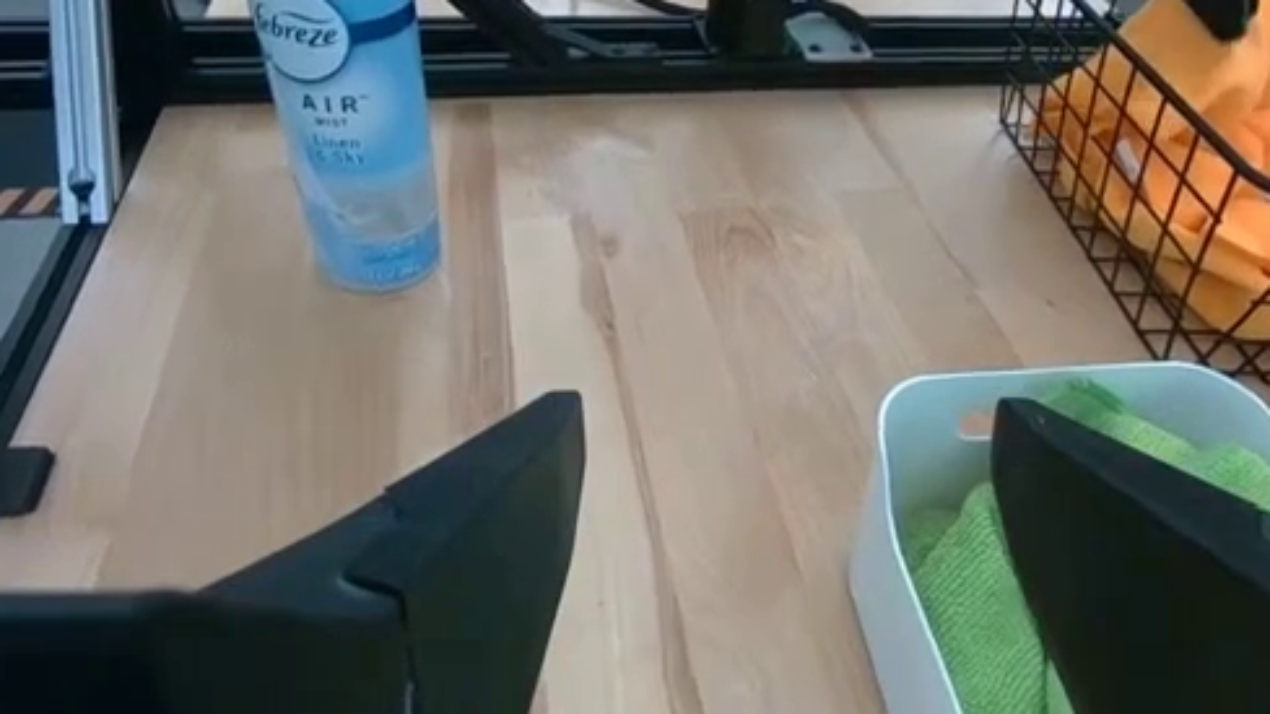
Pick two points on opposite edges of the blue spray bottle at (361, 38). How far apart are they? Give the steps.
Real size ≈ 5.6 cm
Edges: (262, 59), (415, 28)
Size in the image = √((415 − 262)² + (59 − 28)²) = 156 px
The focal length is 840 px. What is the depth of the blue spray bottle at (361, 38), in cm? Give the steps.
Depth = focal length × real size ÷ size in the image = 840 × 5.6 ÷ 156 = 30.2 cm
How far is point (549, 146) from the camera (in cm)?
49.0
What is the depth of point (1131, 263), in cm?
46.2
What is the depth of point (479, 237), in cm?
42.2
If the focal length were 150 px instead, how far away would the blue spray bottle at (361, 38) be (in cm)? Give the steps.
Depth = focal length × real size ÷ size in the image = 150 × 5.6 ÷ 156 = 5.4 cm
